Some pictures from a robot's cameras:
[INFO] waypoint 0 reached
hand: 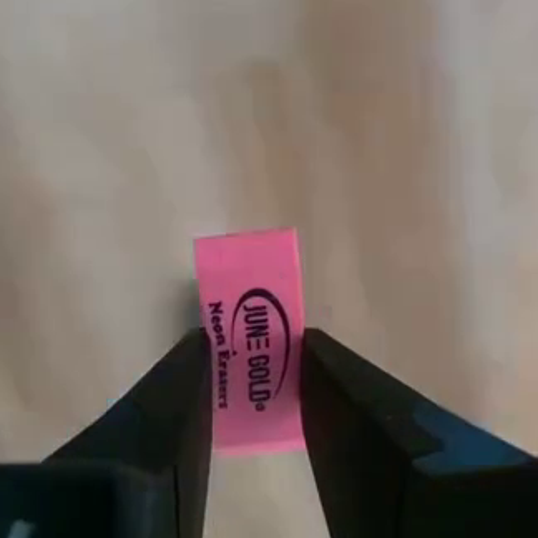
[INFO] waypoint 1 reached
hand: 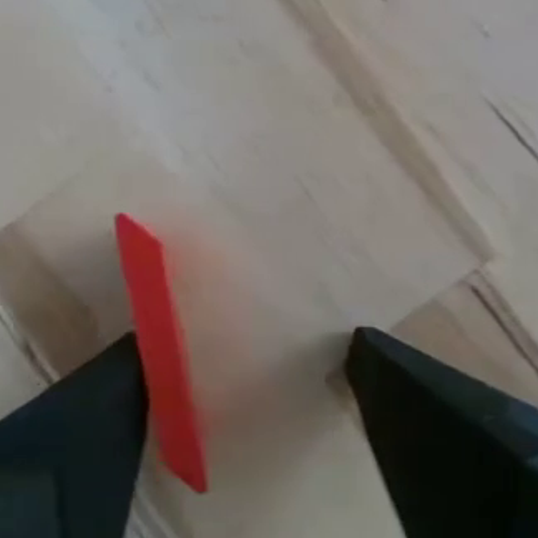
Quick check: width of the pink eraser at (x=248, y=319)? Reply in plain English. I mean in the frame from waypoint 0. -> That'd be about 0.017 meters.
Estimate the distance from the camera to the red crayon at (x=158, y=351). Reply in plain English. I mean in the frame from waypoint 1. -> It's 0.092 meters away.
